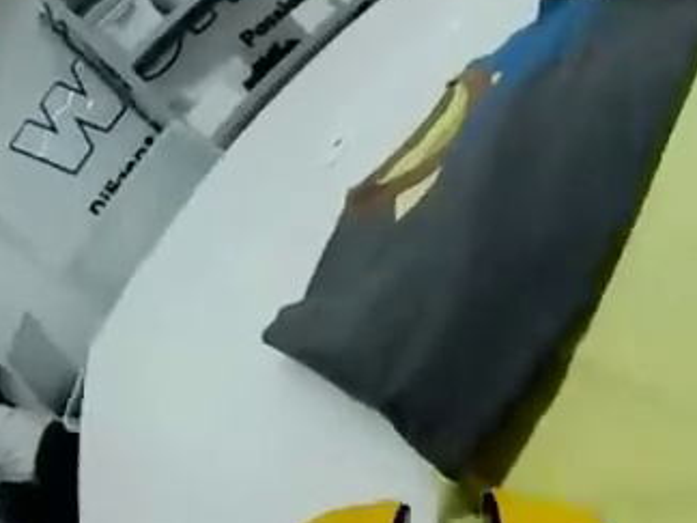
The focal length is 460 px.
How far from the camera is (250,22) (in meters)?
2.487

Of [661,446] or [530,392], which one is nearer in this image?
[661,446]

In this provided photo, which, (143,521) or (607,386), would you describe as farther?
(143,521)

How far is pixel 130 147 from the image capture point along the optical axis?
90.28 inches

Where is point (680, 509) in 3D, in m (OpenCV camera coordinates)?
(0.080, 0.062, 0.079)

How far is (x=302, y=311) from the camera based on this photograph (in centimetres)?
23.6

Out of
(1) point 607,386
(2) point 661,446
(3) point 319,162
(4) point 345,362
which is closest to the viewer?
(2) point 661,446

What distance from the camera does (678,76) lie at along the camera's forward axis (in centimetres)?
16.2

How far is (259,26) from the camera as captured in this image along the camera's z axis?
2517 mm

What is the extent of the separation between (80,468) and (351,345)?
0.500m

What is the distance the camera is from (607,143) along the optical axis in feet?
0.562

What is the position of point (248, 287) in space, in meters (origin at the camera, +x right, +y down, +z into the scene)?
(-0.080, 0.019, 0.359)

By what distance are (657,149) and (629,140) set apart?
14 millimetres

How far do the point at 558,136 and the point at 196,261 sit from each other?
17.65 inches

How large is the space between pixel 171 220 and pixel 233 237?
0.626 m

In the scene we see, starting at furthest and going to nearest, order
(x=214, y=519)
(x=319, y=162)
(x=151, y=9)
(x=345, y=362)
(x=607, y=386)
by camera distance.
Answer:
(x=151, y=9) > (x=319, y=162) > (x=214, y=519) > (x=345, y=362) > (x=607, y=386)

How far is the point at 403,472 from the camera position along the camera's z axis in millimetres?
152

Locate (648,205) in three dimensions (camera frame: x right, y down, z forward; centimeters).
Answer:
(11.0, -2.3, 14.2)

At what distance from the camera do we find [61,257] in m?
2.143

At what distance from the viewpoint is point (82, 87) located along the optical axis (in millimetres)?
2092

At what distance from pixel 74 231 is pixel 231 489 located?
2459 mm

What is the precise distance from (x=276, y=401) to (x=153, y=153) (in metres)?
0.939

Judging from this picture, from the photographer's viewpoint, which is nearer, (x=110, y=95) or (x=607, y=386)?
(x=607, y=386)
